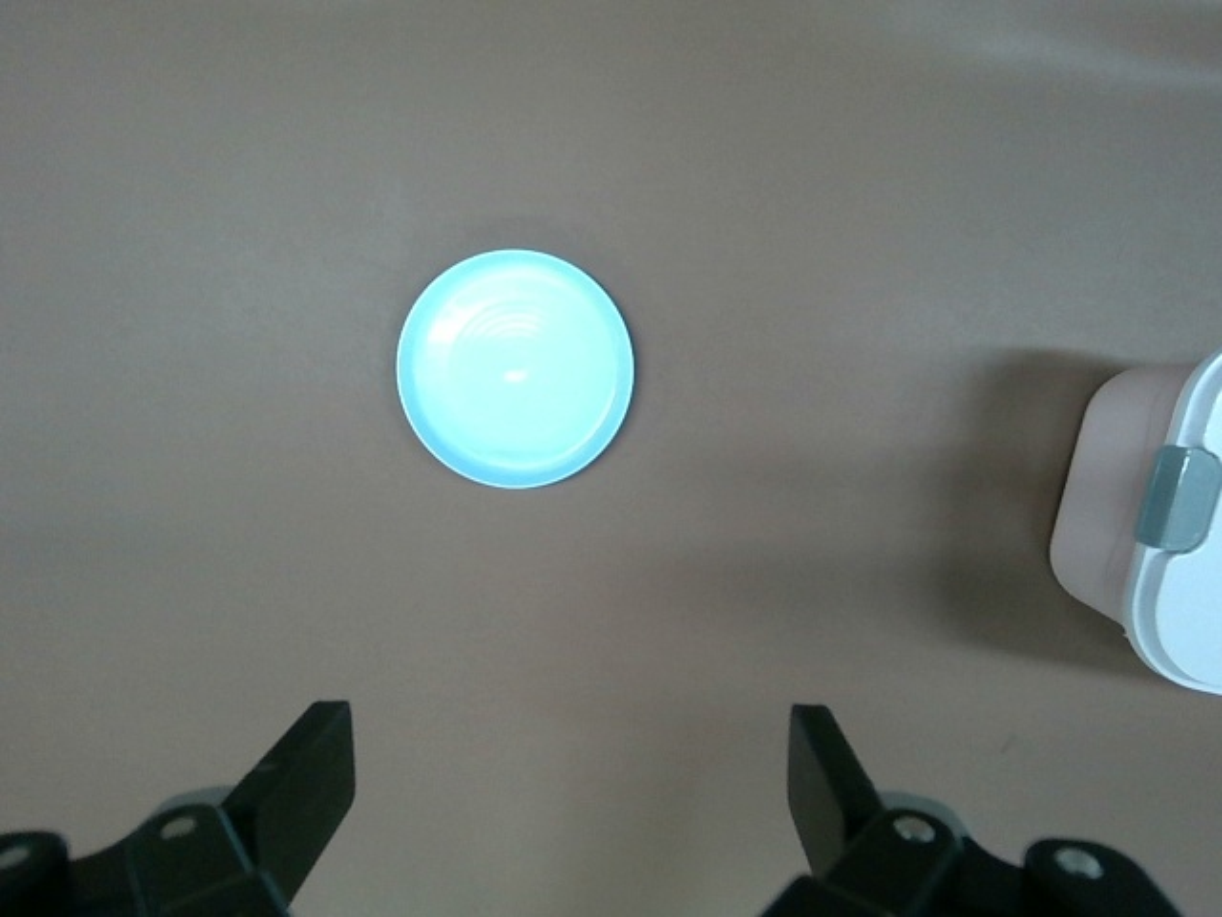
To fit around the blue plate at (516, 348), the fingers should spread 18 cm.
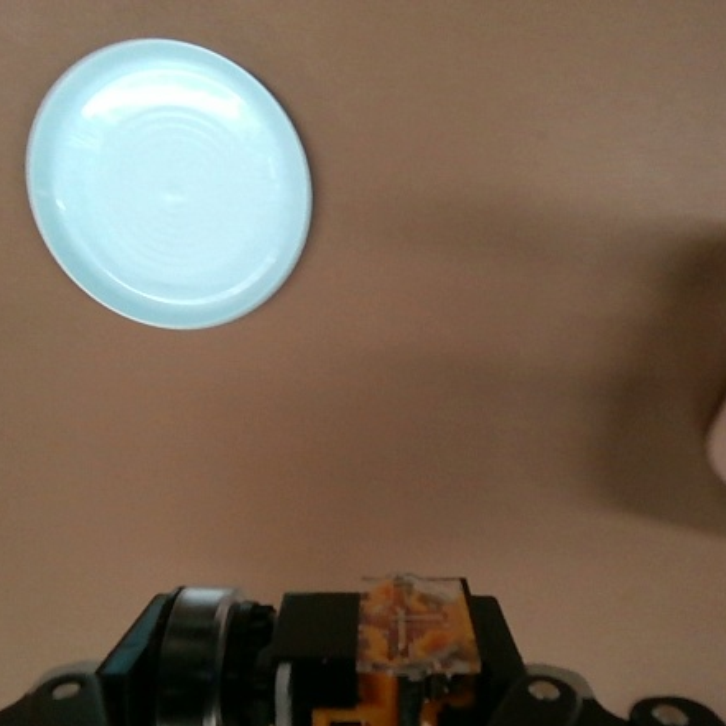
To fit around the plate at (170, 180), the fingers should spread 19 cm.
